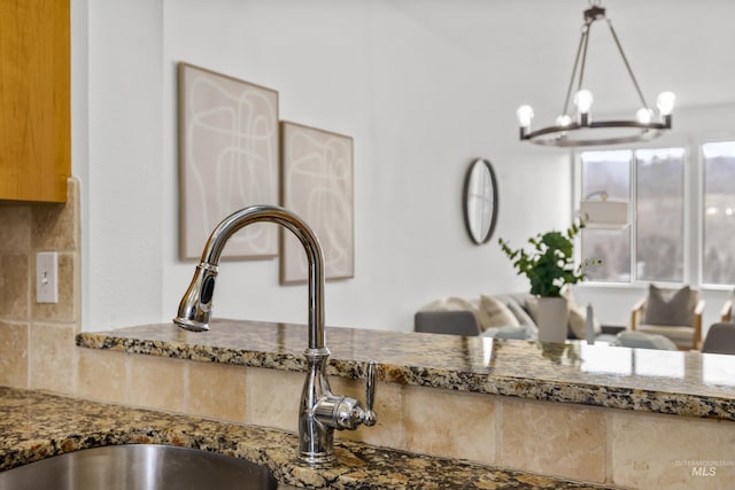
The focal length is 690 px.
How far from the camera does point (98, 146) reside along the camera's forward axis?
5.02 ft

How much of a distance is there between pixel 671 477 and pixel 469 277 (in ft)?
15.0

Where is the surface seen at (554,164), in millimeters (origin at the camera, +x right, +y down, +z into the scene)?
(2022, -871, 7430)

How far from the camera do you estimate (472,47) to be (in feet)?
17.5

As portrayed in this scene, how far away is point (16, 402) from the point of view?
1465mm

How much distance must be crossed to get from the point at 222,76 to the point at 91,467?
6.71ft

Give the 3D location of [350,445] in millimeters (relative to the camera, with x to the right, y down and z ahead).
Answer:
(-27, 326, 1112)

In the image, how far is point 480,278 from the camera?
5.68 m

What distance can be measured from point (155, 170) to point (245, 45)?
1.63 meters

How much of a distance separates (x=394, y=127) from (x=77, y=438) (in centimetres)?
343

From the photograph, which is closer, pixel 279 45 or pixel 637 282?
pixel 279 45

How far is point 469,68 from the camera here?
552cm

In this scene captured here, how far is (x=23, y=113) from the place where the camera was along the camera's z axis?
1.40 m

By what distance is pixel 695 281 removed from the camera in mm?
7113

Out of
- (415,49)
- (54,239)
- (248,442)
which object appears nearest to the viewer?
(248,442)

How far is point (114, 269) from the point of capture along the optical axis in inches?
61.4

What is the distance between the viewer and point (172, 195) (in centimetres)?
272

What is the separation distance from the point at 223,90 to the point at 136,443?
2000mm

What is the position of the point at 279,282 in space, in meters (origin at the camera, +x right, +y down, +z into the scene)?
(-0.42, 0.18, 3.27)

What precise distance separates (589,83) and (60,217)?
562 centimetres

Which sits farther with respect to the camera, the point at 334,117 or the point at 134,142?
the point at 334,117

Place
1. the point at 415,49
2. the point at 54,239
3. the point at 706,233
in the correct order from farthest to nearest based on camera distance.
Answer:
the point at 706,233 > the point at 415,49 > the point at 54,239
